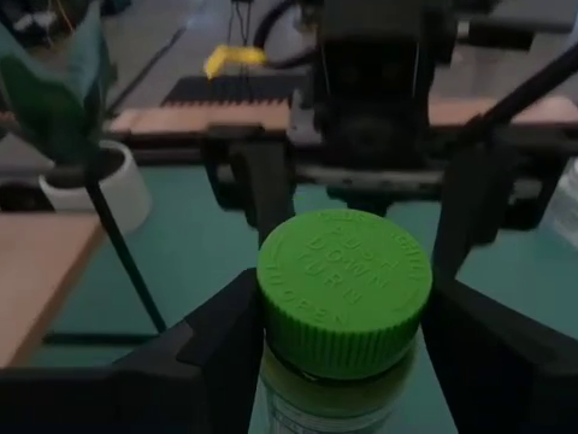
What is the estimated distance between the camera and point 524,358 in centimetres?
5.8

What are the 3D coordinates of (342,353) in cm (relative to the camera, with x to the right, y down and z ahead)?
(1.2, 2.9, 8.2)

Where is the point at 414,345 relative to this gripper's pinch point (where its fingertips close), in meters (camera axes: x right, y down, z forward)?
(0.016, 0.012, -0.012)

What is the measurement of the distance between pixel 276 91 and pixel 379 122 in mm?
2508

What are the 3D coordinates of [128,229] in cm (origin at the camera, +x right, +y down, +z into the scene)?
(-18.4, 1.5, 45.5)

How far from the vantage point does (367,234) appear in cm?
10.1

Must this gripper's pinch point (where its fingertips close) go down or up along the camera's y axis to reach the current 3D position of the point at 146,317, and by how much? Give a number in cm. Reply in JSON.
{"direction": "down", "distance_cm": 7.5}

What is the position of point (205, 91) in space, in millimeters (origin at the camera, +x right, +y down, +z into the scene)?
(-564, -853, 2677)

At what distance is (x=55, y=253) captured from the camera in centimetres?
23.7

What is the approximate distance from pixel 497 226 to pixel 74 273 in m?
0.231

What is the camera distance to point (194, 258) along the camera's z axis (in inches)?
16.54

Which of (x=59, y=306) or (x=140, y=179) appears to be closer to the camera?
(x=59, y=306)

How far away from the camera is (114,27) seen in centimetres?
383.3

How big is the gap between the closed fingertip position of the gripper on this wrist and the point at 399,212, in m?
0.348

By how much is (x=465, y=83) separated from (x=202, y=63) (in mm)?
1935

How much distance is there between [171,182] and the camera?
0.523m

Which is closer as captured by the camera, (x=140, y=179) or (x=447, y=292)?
(x=447, y=292)

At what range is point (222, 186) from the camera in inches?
9.14

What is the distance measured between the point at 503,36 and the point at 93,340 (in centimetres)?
82.5

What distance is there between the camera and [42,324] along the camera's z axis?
20.7 centimetres

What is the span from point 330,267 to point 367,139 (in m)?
0.121

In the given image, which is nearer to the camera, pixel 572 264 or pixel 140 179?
pixel 572 264

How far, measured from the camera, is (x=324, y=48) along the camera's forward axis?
0.573ft

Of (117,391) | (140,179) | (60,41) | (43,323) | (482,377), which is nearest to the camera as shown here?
(117,391)

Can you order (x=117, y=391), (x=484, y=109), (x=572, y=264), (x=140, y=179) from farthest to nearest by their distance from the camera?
(x=484, y=109)
(x=140, y=179)
(x=572, y=264)
(x=117, y=391)

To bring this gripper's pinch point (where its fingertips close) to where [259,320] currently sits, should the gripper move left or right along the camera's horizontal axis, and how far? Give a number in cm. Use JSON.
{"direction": "left", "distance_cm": 2.2}

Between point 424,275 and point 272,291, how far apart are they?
0.036 metres
